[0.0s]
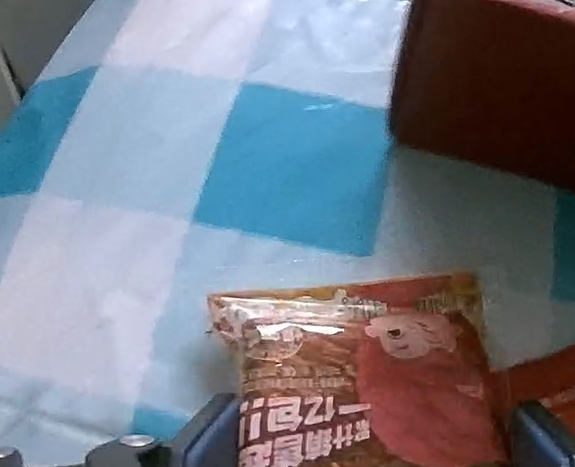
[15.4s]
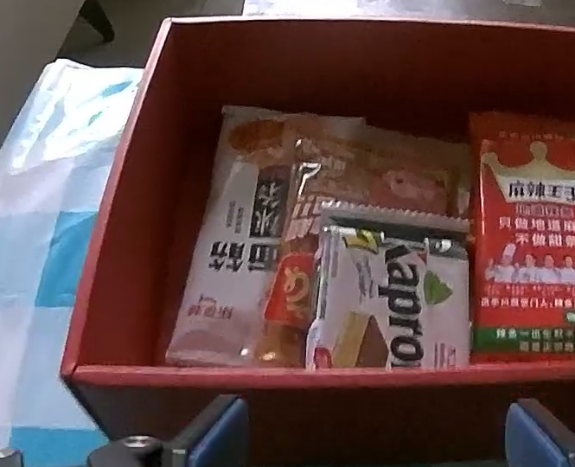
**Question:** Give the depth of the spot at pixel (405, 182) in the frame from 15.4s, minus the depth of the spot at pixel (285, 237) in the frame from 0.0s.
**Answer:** 8.4 centimetres

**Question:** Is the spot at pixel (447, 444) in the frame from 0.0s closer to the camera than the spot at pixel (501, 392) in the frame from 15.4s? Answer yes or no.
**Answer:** Yes

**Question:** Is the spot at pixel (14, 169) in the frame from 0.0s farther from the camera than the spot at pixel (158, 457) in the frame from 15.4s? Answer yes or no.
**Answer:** Yes

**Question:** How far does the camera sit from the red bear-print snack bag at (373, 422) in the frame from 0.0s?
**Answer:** 14.3 centimetres

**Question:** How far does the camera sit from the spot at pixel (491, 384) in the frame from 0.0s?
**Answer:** 14.8 centimetres

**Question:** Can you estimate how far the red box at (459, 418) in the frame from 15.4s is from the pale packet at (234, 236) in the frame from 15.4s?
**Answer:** 12.3 centimetres

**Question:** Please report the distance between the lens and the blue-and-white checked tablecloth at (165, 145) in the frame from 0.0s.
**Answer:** 20.6 centimetres

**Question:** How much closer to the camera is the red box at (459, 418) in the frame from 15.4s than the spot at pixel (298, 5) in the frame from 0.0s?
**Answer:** 4.6 centimetres

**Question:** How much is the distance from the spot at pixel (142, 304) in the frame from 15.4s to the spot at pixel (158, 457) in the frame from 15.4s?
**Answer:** 13.5 centimetres

